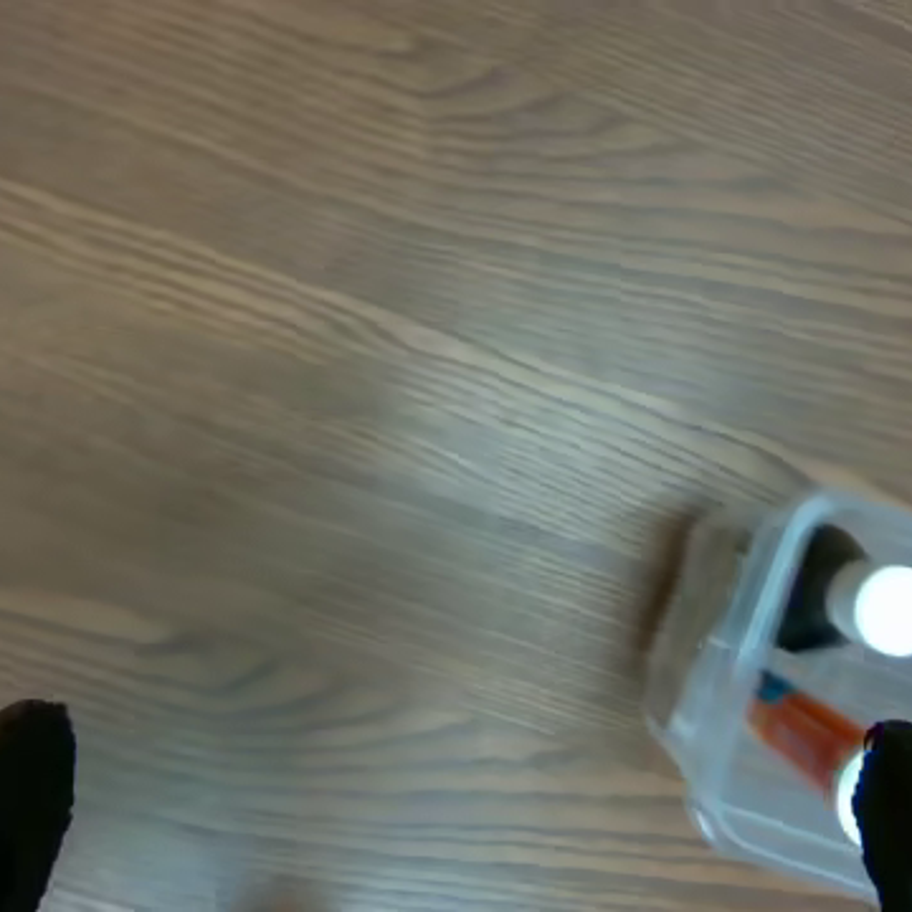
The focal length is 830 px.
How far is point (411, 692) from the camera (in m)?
0.37
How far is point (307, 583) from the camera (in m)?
0.36
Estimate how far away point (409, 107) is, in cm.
36.8
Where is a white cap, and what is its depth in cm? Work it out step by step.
Pixel: (882, 599)
Endpoints: (868, 643), (906, 568)
Size in the image = sqrt((906 - 868)^2 + (643 - 568)^2) = 84 px
True size ≈ 2.7 cm
Depth = focal length * true size / size in the image = 830 * 2.7 / 84 = 26.7 cm
